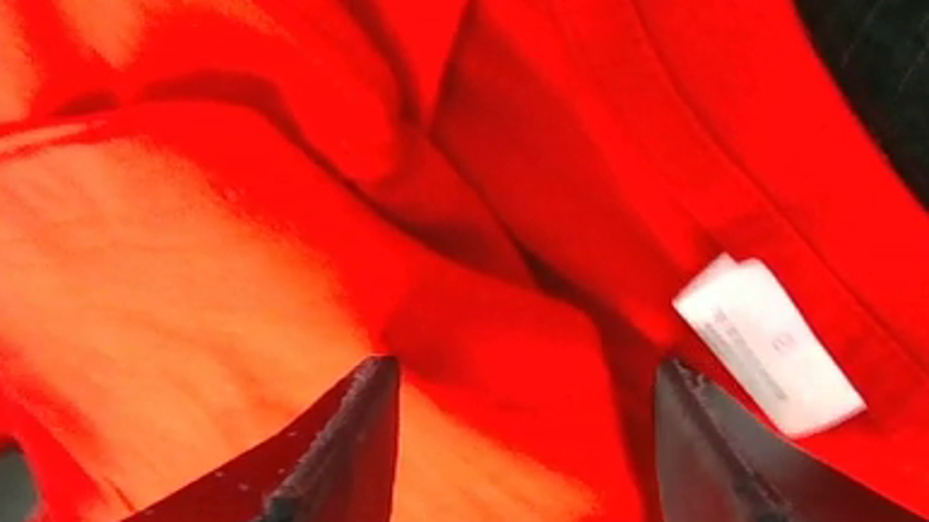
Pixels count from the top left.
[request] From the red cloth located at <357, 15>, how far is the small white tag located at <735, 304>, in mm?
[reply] It comes to 68 mm.
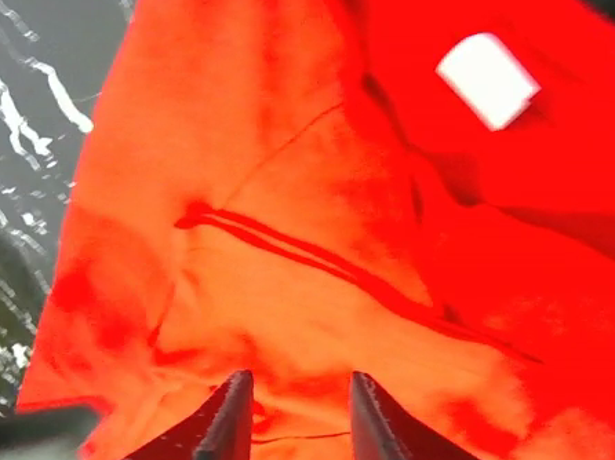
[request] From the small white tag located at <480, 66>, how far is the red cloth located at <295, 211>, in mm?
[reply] It comes to 81 mm.
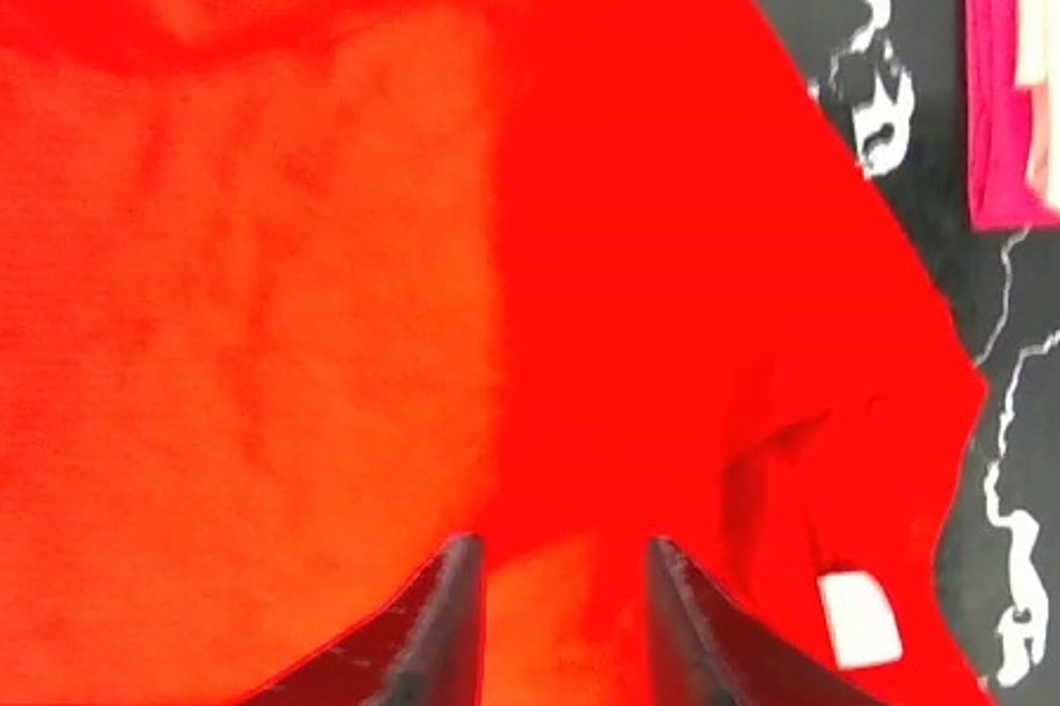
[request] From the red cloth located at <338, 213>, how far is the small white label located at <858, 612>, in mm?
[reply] It comes to 194 mm.
